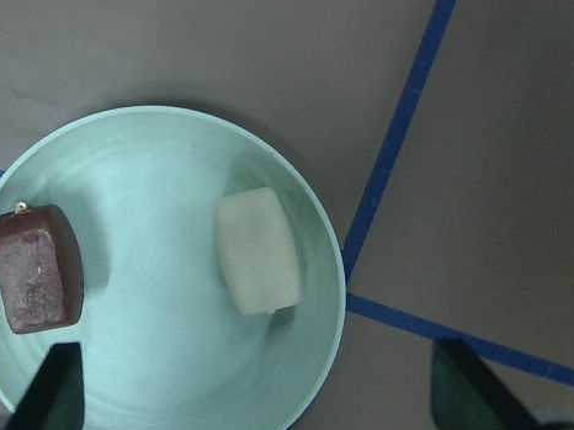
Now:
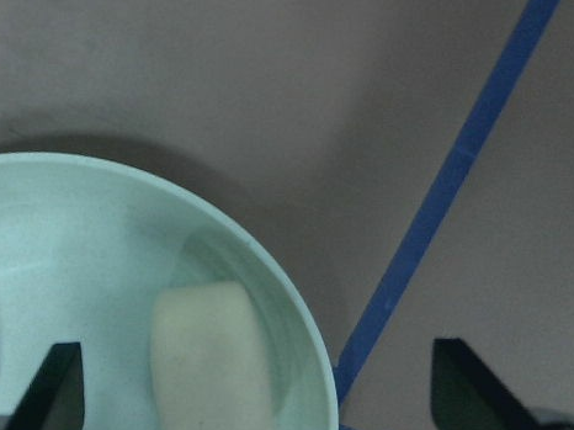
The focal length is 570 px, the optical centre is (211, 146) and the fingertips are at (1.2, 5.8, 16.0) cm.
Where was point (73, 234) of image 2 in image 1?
[156, 168]
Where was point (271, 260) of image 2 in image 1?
[290, 166]
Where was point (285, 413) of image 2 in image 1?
[309, 281]
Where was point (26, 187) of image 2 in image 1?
[125, 136]
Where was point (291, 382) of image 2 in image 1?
[311, 258]
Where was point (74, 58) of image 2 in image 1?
[149, 51]
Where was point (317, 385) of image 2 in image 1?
[328, 255]
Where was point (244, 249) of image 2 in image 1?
[271, 161]
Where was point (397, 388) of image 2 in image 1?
[387, 263]
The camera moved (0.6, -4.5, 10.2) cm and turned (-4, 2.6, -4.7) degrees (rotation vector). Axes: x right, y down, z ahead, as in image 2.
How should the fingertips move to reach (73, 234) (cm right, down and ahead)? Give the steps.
Same point in image 1: (156, 168)
Lens distortion: small
Without the rotation = (156, 168) rotated by (4, -2.6, 4.7) degrees = (130, 123)
Disparity in y = 123 - 234 = -111 px
Pixels from centre = 123 - 146 = -23 px
Depth = (focal length * move down - pixels from centre * move ahead) / disparity = (570 * (-4.5) - (-23) * 10.2) / (-111) = (-2565 - (-234.6)) / (-111) = -2330.4 / (-111) = 21.0 cm
Right of the camera = (x - centre x) * depth / focal length = (73 - 211) * 21.0 / 570 = -5.1 cm
Down from the camera = (y - centre y) * depth / focal length = (234 - 146) * 21.0 / 570 = 3.2 cm
From the fingertips = (right, down, depth) - fingertips = (-5.1, 3.2, 21.0) - (1.2, 5.8, 16.0) = (-6.3, -2.6, 5.0) cm
If I closed now, would that point be between the fingertips? no
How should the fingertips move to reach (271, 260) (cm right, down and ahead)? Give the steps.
Same point in image 1: (290, 166)
Lens distortion: small
Without the rotation = (290, 166) rotated by (4, -2.6, 4.7) degrees = (264, 132)
Disparity in y = 132 - 260 = -128 px
Pixels from centre = 132 - 146 = -14 px
Depth = (focal length * move down - pixels from centre * move ahead) / disparity = (570 * (-4.5) - (-14) * 10.2) / (-128) = (-2565 - (-142.8)) / (-128) = -2422.2 / (-128) = 18.9 cm
Right of the camera = (x - centre x) * depth / focal length = (271 - 211) * 18.9 / 570 = 2.0 cm
Down from the camera = (y - centre y) * depth / focal length = (260 - 146) * 18.9 / 570 = 3.8 cm
From the fingertips = (right, down, depth) - fingertips = (2.0, 3.8, 18.9) - (1.2, 5.8, 16.0) = (0.8, -2.0, 2.9) cm
If I closed now, would that point be between the fingertips? no
